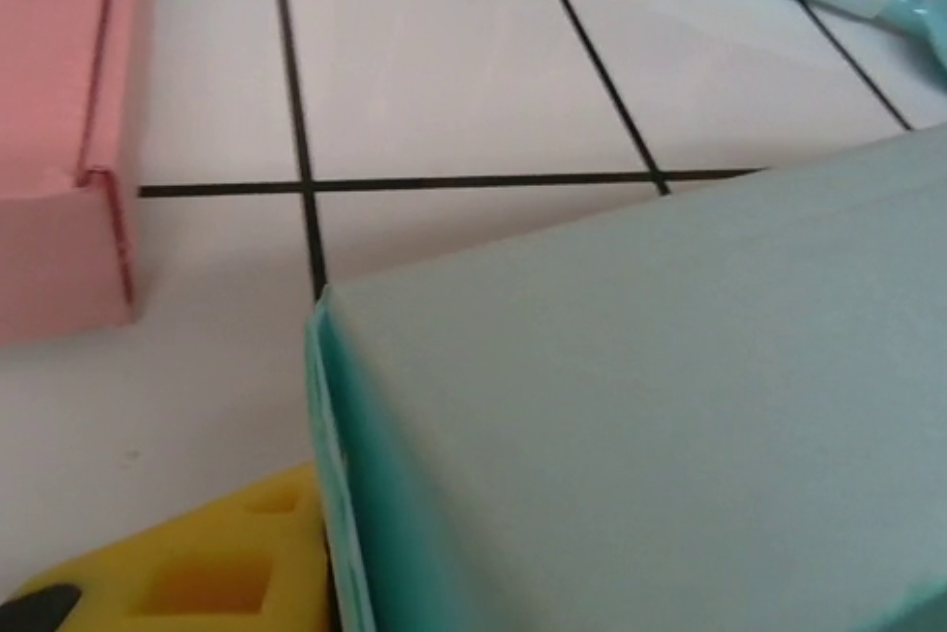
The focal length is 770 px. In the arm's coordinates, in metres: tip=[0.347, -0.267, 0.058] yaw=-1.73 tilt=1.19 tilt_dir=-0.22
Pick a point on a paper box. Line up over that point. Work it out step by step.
Paper box: pixel (683, 439)
Going straight down, the gripper lands at: (400, 505)
Error right in the image ≈ 0.019 m
Error up in the image ≈ -0.006 m (as if seen from straight overhead; perspective puts the point's pixel above the landing spot)
Image right, in the arm's axes = (cos(yaw), sin(yaw)) = (cos(-1.73), sin(-1.73)) = (-0.159, -0.987)
Image up, in the arm's axes = (-sin(yaw), cos(yaw)) = (0.987, -0.159)
Move = error right · image right + error up · image up = 0.019 · (-0.159, -0.987) + (-0.006) · (0.987, -0.159) = (-0.009, -0.018) m
Target = tip + move = (0.347, -0.267) + (-0.009, -0.018) = (0.338, -0.285) m
Distance to move = √((-0.009)² + (-0.018)²) = 0.02012 m
Lined up to begin with (within 0.02 m)? 0.02012 ≥ 0.02, so no
